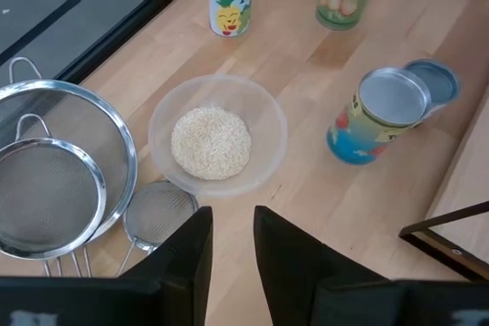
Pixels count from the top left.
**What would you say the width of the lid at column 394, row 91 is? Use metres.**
0.064 m

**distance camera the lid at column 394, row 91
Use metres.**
0.291 m

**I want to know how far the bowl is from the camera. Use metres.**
0.373 m

